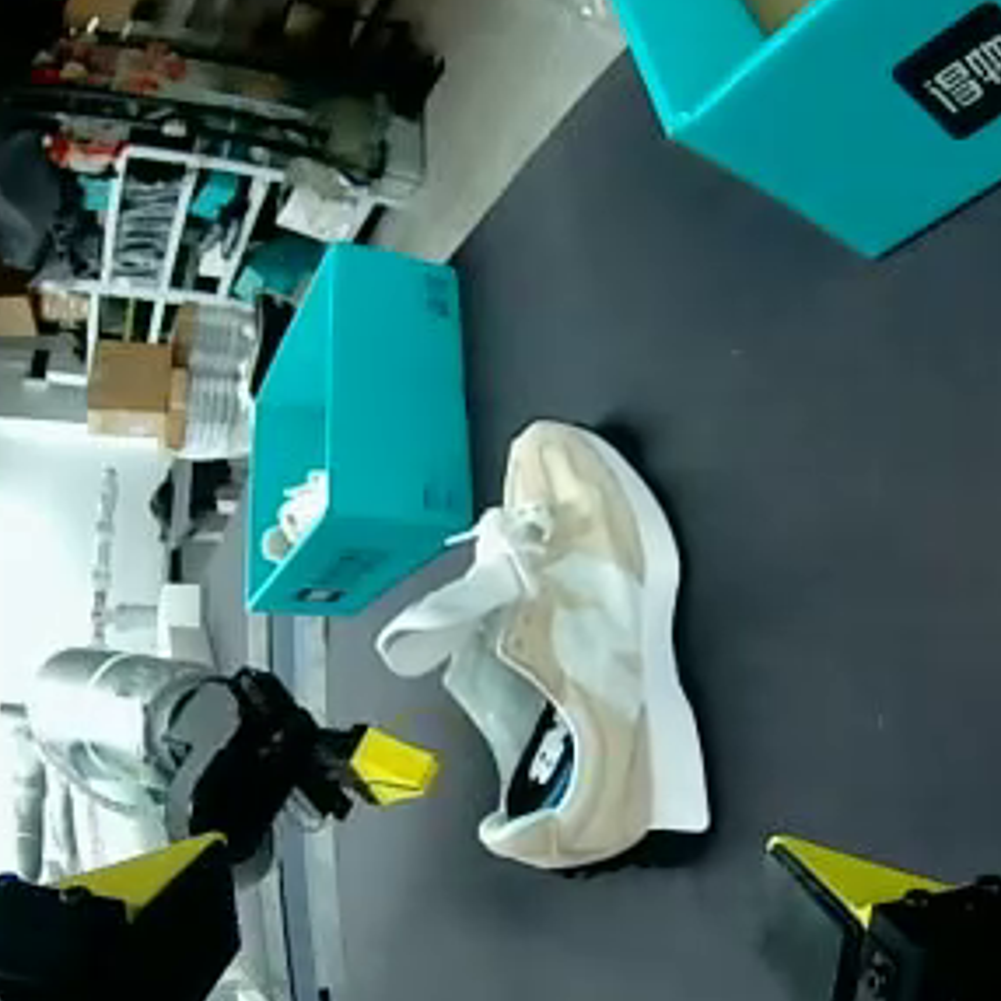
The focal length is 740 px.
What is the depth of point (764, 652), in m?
0.37
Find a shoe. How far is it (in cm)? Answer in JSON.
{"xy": [558, 649], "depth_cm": 38.9}
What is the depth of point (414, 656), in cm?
39.2
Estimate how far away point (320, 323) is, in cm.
79.6
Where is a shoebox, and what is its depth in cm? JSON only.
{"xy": [915, 19], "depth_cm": 16.8}
